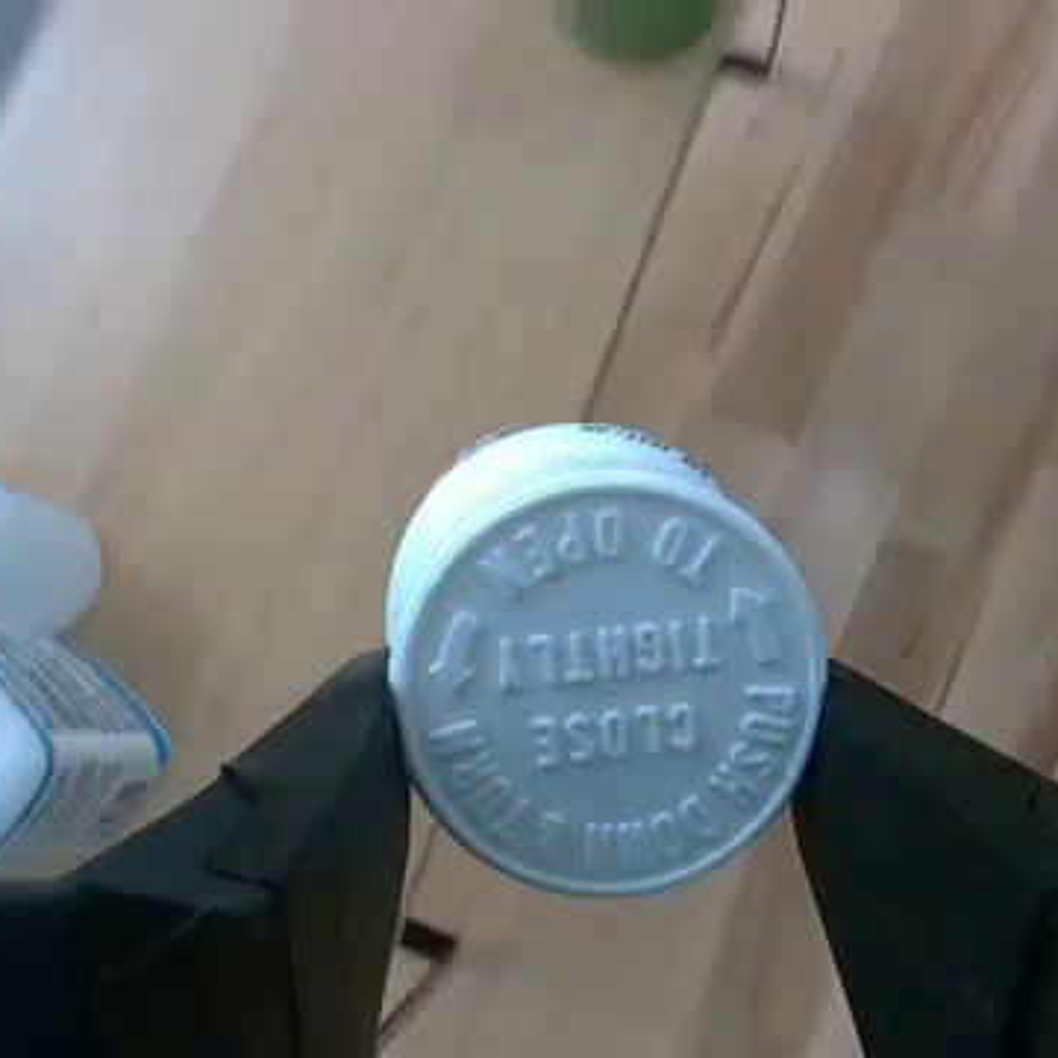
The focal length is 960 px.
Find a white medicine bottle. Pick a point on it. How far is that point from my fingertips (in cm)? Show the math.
Where the fingertips would meet: pixel (618, 702), depth ~ 11.0 cm
White medicine bottle: pixel (606, 697), depth ~ 9.1 cm
Forward = object depth - fingertip depth = 9.1 - 11.0 = -1.9 cm
Right of the fingertips ~ -0.3 cm
Down from the fingertips ~ -0.4 cm
Straight-line distance = sqrt(forward**2 + right**2 + down**2) = sqrt((-1.9)**2 + (-0.3)**2 + (-0.4)**2) = 2.0 cm
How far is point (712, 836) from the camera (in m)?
0.09
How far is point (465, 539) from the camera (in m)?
0.09
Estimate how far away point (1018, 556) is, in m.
0.37
